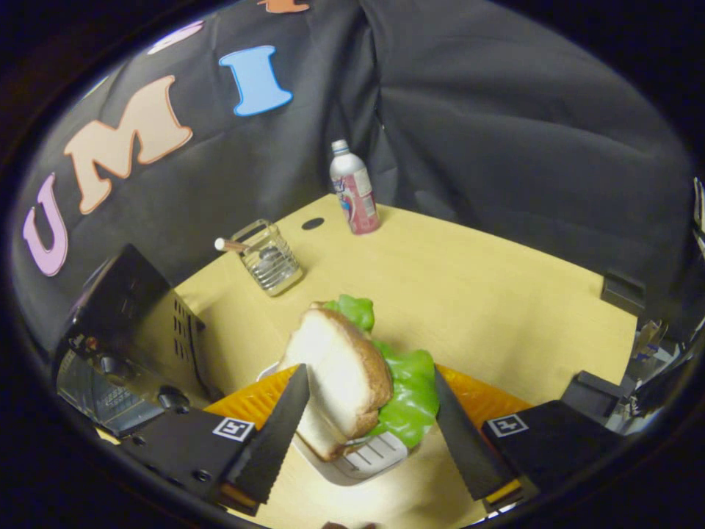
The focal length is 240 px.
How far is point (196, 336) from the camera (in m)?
0.291
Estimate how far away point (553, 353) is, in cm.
18.3
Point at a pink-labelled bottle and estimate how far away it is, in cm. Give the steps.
Location: (354, 187)
Opposite edges: (334, 192), (370, 182)
Span in pixels = √((370 − 334)² + (192 − 182)²) = 37 px
Real span ≈ 6.5 cm
Distance = focal length × real span / span in pixels = 240 × 6.5 / 37 = 42.2 cm
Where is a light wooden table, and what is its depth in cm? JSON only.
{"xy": [498, 294], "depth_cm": 26.4}
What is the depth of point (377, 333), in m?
0.265
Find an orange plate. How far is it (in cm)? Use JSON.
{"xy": [482, 401], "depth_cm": 8.8}
